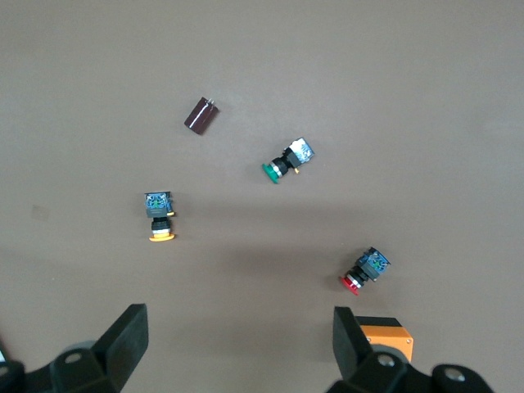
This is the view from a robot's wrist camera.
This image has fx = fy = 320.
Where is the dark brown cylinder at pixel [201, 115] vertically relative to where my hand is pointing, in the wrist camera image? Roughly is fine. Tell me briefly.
Looks like 148 millimeters up.
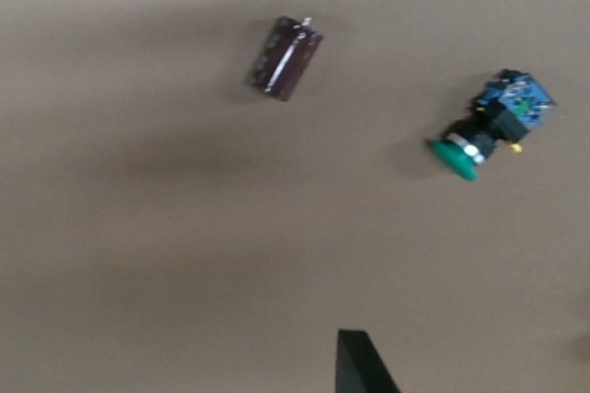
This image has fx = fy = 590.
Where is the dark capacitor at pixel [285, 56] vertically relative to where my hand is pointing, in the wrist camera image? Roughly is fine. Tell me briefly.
Looks like 80 millimeters up.
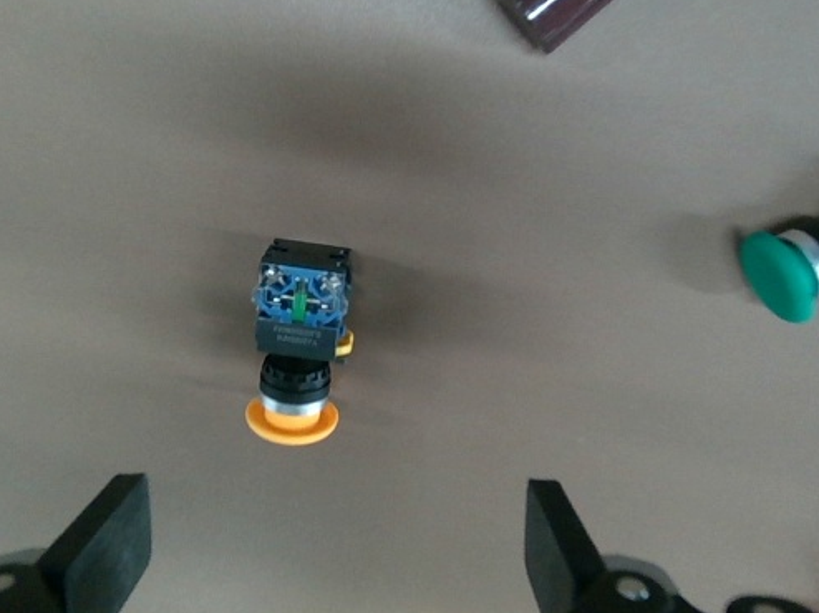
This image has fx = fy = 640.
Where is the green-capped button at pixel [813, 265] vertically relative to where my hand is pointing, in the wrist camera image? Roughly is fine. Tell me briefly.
Looks like 49 millimeters up.
